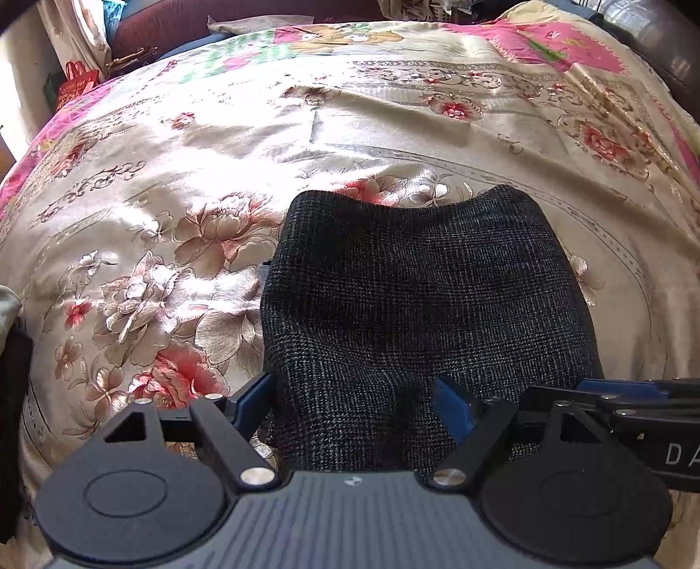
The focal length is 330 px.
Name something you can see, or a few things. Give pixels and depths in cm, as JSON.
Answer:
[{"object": "bedspread", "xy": [184, 184], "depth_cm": 31.8}]

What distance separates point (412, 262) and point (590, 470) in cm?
16.6

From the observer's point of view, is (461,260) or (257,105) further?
(257,105)

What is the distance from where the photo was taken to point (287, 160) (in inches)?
12.74

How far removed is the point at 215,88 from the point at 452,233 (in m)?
0.53

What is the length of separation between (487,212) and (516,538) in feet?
0.76

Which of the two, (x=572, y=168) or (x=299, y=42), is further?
(x=299, y=42)

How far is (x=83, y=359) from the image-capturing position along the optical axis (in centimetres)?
19.8

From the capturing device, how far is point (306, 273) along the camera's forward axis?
170 mm

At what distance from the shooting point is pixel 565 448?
0.202ft

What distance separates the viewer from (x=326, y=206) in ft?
0.61

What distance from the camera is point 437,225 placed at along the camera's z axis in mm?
226

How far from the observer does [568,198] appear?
0.968 ft

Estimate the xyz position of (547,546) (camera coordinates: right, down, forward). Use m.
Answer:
(0.032, 0.040, 0.034)

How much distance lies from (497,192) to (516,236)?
0.155 ft

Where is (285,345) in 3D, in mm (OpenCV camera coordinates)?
(-33, 21, 151)

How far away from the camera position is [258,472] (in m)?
0.06

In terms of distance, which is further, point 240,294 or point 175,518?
point 240,294
